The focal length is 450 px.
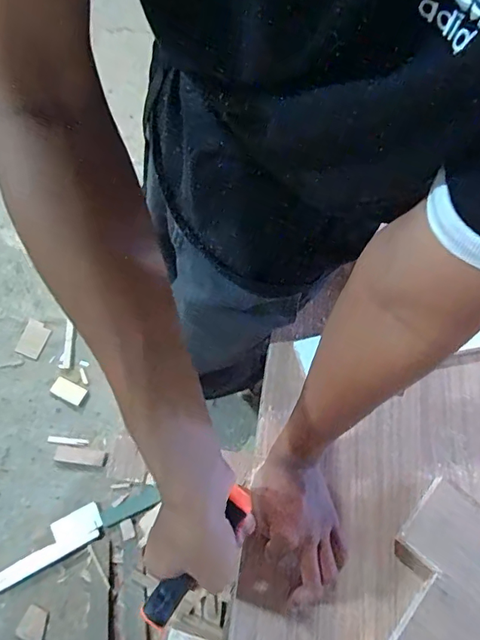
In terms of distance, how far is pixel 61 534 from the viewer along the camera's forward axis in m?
1.081

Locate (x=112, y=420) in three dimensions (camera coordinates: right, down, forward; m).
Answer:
(-0.355, 0.278, 1.229)

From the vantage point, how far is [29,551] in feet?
3.493

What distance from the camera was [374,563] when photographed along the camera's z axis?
47.9 centimetres

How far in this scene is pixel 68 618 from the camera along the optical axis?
1028 mm

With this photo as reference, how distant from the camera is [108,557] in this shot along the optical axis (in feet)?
3.539

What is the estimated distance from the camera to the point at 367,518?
0.498m

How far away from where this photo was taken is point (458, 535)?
19.18 inches

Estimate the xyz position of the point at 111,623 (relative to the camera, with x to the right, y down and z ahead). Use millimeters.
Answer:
(-298, 702, 1029)

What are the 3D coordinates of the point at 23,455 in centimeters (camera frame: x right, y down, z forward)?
(-57.4, 35.9, 116.5)

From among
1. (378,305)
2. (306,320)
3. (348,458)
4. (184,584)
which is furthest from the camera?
(306,320)

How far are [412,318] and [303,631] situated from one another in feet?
1.187

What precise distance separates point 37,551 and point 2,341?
0.579 metres

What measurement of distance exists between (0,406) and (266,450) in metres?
0.979

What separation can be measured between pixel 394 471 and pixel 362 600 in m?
0.137

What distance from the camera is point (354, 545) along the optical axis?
1.593 ft

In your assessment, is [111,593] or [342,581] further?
[111,593]

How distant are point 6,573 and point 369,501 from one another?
0.951 m

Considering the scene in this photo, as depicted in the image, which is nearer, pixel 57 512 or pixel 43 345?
pixel 57 512

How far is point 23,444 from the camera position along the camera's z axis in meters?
1.176

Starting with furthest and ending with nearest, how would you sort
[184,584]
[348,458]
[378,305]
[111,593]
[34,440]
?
[34,440]
[111,593]
[348,458]
[184,584]
[378,305]

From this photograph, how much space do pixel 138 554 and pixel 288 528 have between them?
2.637 ft

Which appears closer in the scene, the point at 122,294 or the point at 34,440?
the point at 122,294
